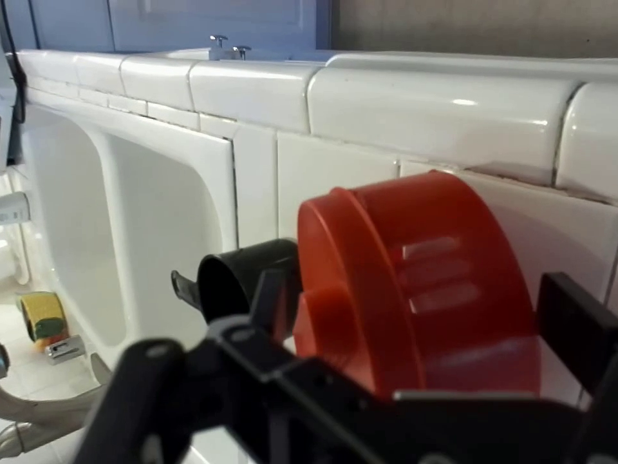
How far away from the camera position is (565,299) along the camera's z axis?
139mm

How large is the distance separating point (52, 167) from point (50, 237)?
0.157 meters

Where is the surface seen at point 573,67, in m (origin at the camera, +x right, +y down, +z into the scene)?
(0.114, -0.071, 0.200)

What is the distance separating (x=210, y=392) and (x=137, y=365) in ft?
0.064

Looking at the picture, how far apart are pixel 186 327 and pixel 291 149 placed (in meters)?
0.629

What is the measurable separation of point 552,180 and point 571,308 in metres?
0.082

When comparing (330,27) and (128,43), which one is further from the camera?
(330,27)

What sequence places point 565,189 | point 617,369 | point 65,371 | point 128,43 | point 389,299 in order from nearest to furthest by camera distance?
1. point 617,369
2. point 389,299
3. point 565,189
4. point 65,371
5. point 128,43

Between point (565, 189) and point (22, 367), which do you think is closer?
point (565, 189)

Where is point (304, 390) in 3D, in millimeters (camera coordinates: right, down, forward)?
(-1, 30, 88)

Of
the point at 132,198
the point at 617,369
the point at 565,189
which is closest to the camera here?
the point at 617,369

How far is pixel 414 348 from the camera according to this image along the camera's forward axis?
15.3 centimetres

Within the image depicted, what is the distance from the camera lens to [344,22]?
4.956 feet

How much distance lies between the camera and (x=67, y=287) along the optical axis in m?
1.035

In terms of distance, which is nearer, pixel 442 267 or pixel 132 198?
pixel 442 267

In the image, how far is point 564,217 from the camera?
0.198 meters

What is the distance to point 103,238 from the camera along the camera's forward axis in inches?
41.00

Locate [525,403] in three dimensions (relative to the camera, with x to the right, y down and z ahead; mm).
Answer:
(43, 34, 93)

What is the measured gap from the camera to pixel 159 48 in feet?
3.694

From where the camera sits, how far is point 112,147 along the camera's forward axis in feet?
2.282

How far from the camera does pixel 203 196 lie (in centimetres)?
82.3

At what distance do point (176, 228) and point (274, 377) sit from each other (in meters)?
0.755

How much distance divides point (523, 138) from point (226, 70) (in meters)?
0.246
